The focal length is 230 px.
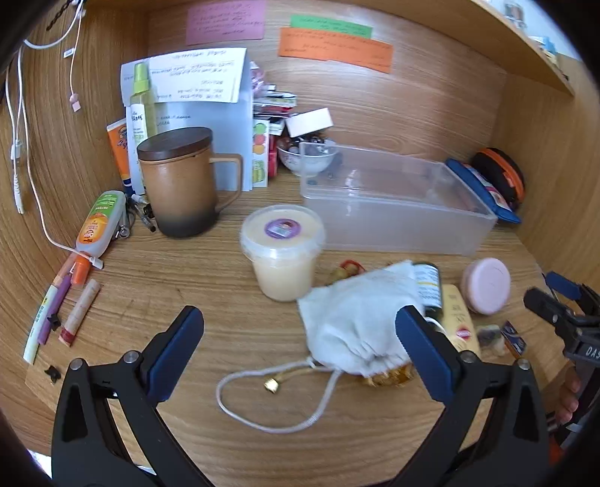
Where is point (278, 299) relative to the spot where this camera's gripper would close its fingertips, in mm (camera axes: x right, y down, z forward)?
(-19, 16, 71)

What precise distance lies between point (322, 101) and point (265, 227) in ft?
1.059

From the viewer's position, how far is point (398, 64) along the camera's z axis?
31.2cm

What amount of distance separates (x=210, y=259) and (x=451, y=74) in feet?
1.845

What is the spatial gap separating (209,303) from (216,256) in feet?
0.198

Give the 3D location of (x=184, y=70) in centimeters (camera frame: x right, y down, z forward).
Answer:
(-14.1, -21.1, 19.6)

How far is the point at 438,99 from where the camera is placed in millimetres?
351

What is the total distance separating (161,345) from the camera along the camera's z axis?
67mm

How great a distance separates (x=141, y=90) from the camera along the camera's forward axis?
19.9 centimetres

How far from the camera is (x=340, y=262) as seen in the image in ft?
0.816

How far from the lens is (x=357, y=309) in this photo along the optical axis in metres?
0.140

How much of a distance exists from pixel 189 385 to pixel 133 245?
0.633 ft

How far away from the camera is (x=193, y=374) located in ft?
0.471

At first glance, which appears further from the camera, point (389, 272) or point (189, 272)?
point (189, 272)

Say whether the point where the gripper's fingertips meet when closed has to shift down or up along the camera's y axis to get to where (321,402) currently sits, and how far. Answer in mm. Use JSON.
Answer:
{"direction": "down", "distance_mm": 83}

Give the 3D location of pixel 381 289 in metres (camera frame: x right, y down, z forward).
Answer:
(0.056, 0.032, 0.148)

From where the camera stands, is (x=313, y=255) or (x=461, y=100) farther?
(x=461, y=100)

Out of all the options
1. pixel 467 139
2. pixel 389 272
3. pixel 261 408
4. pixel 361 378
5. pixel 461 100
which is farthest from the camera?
pixel 467 139

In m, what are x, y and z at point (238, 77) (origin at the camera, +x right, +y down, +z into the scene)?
(-0.068, -0.182, 0.199)

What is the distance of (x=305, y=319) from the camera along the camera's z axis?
0.621 feet

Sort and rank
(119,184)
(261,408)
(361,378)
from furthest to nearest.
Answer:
1. (119,184)
2. (361,378)
3. (261,408)

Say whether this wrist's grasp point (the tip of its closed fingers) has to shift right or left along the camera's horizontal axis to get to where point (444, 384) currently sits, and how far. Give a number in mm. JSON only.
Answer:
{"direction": "right", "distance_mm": 48}

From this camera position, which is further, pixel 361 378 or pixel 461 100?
pixel 461 100

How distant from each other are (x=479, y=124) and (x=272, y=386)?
2.082 ft

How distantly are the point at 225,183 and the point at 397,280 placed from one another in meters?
0.286

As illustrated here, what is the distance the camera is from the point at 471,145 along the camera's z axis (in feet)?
1.342

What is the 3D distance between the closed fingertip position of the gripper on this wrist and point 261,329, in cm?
7.3
